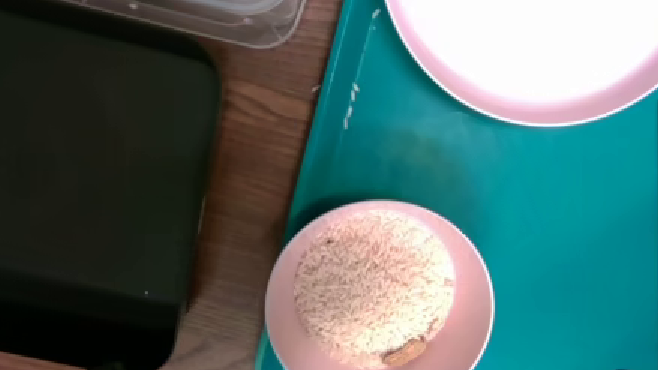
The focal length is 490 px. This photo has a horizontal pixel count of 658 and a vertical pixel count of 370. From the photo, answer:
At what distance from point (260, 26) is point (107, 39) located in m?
0.085

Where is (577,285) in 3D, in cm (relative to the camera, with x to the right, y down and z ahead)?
(15.6, 6.3, 29.1)

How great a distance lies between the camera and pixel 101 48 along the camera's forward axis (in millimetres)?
284

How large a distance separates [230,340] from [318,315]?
66mm

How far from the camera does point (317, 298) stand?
0.283 m

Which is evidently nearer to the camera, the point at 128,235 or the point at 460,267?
the point at 460,267

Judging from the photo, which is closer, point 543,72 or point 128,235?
point 543,72

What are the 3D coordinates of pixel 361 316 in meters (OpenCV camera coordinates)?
(0.019, 0.077, 0.279)

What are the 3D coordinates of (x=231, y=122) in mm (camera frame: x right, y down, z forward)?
(-56, -36, 291)

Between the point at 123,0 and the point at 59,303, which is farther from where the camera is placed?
the point at 59,303

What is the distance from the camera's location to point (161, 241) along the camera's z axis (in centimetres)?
29.9

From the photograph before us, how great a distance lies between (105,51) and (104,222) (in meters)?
0.098

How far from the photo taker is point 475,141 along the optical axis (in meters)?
0.282

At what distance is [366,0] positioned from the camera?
0.270 m

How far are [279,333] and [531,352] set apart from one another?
0.537 ft

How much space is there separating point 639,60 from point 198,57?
24.9cm

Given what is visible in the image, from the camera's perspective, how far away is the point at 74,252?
302 mm

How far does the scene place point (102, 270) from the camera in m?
0.302

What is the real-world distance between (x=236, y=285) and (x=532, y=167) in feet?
0.637

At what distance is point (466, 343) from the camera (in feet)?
0.857

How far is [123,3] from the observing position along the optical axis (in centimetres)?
28.1
